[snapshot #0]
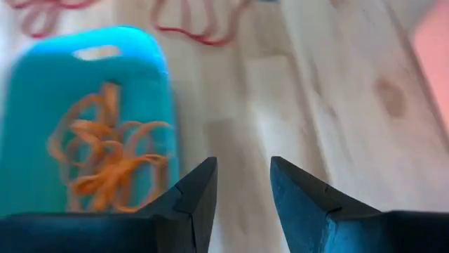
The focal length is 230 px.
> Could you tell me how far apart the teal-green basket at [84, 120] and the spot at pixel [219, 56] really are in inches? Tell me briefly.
About 5.0 in, straight-line.
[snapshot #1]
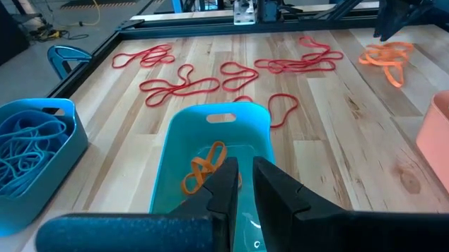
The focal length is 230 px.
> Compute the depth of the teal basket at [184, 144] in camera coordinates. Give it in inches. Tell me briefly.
Around 10.0 in.
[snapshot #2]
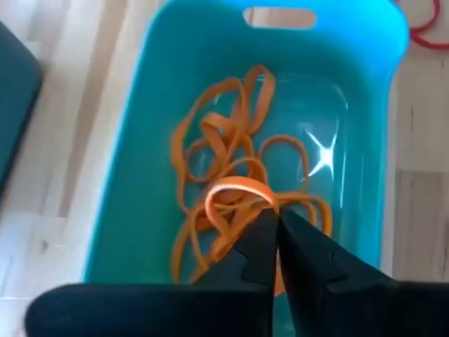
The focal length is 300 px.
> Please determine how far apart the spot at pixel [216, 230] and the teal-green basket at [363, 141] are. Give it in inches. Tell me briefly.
Roughly 3.3 in in a straight line.
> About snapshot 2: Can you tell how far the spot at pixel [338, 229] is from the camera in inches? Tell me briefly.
Around 5.7 in.
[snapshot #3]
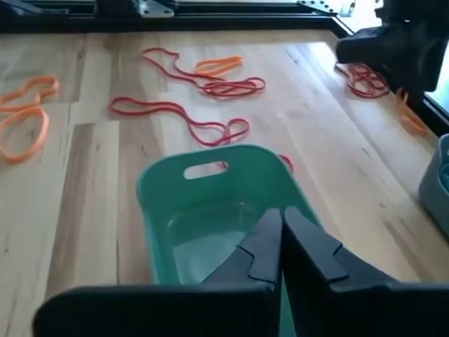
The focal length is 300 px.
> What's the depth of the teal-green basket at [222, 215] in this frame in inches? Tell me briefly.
9.9 in, roughly.
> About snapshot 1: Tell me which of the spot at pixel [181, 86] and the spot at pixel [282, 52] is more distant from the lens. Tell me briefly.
The spot at pixel [282, 52] sits farther back.
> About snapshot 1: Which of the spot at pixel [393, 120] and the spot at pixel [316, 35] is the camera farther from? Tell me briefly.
The more distant is the spot at pixel [316, 35].
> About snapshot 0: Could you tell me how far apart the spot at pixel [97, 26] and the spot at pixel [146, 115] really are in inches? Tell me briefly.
They're about 4.6 in apart.
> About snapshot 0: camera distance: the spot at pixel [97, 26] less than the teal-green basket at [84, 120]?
Nope.
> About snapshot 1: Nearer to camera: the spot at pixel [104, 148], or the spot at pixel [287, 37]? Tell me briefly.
The nearer one is the spot at pixel [104, 148].
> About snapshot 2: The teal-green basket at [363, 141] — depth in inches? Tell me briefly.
Around 5.6 in.
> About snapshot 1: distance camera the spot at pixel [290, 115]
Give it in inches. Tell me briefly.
Roughly 12.5 in from the viewpoint.
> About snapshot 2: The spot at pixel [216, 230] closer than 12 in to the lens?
Yep.
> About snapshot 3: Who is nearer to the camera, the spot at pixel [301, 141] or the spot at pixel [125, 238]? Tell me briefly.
The spot at pixel [125, 238], I think.
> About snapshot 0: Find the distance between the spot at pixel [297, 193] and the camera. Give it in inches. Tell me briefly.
About 3.0 in from the camera.
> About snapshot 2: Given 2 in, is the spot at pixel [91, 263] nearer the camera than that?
Nope.
